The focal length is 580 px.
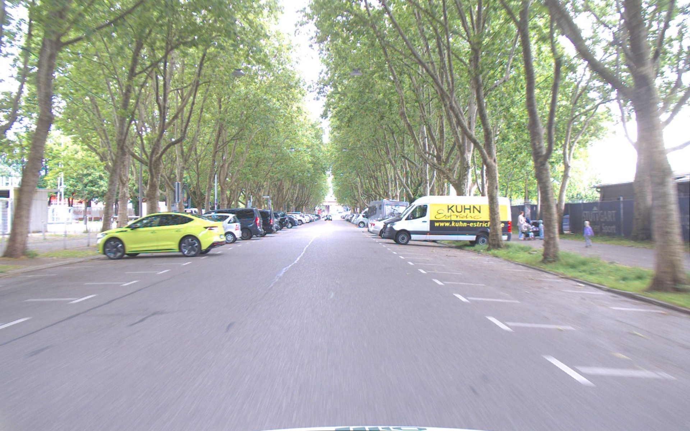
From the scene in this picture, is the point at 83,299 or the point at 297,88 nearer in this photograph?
the point at 83,299

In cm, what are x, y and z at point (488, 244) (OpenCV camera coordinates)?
(693, 158, 2928)

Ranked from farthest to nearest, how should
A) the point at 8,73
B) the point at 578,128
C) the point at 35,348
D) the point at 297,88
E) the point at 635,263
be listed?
the point at 297,88
the point at 578,128
the point at 8,73
the point at 635,263
the point at 35,348

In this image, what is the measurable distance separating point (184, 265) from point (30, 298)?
644 cm

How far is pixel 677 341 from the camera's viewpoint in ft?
25.6

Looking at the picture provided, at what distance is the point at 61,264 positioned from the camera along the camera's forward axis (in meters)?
19.4

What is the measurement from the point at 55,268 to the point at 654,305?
1685 centimetres

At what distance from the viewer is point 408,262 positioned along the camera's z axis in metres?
18.3

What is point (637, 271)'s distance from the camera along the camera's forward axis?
52.0 feet

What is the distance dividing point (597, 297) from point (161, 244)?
49.1ft

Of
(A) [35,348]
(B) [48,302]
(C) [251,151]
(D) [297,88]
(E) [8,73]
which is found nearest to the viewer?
(A) [35,348]

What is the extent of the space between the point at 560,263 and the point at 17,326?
15916 millimetres

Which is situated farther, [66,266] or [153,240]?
[153,240]

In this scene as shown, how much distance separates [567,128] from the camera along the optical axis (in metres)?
38.0

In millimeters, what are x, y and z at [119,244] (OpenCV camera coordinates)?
(-8430, 1112, 21116)

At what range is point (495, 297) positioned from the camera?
36.6ft

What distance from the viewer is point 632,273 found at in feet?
52.7

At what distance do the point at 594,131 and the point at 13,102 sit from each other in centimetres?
3659

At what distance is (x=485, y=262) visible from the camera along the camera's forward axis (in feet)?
67.7

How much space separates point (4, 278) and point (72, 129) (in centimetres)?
3245

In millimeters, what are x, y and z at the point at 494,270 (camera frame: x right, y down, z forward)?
(4332, 1666, 17451)

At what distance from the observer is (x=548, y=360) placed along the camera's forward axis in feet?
20.4

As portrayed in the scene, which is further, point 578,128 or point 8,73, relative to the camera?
point 578,128
